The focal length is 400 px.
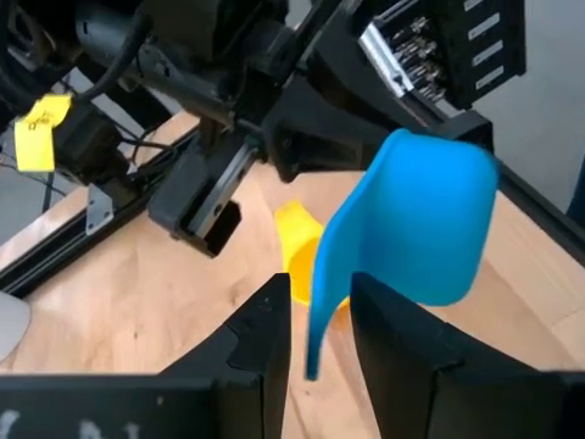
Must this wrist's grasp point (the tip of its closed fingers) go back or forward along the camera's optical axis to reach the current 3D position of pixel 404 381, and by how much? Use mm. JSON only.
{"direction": "back", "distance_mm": 34}

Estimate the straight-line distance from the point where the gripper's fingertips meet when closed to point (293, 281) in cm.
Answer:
23.5

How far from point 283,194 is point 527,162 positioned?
3.301 ft

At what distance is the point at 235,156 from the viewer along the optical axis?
0.610ft

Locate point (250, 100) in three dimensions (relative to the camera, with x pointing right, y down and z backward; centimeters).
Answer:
(-2.0, -5.6, -18.5)

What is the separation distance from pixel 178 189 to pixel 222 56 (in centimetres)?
6.2

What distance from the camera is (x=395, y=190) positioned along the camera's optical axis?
0.13m

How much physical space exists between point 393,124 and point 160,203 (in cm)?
11.1

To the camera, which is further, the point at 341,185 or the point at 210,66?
the point at 341,185

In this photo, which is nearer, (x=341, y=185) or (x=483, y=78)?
(x=341, y=185)

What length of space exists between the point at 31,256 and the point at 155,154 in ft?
0.83

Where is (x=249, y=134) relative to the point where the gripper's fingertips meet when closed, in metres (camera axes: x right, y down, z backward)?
(-0.030, -0.060, -0.075)

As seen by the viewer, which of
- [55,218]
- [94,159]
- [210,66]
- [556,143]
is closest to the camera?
[210,66]

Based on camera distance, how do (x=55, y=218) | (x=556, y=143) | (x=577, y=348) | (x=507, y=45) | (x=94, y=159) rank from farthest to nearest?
(x=556, y=143) > (x=55, y=218) > (x=507, y=45) > (x=94, y=159) > (x=577, y=348)

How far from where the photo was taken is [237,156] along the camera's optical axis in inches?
7.32

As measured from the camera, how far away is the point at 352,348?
1.031 feet

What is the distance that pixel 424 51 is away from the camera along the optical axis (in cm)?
54.9

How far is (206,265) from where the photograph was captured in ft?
1.46

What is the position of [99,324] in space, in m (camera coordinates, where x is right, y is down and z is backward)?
(-0.237, 0.129, -0.480)

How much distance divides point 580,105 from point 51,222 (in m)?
1.42

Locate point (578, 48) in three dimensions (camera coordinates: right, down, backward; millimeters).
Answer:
(942, -565, -1295)

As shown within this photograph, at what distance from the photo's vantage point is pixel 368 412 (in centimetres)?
28.2

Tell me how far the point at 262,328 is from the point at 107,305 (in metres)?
0.49

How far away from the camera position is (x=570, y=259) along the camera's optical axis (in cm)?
27.2

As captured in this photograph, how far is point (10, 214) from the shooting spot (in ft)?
9.53

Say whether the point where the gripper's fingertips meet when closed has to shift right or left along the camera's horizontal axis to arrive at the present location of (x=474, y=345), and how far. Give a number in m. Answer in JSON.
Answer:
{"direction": "right", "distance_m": 0.020}

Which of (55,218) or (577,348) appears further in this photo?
(55,218)
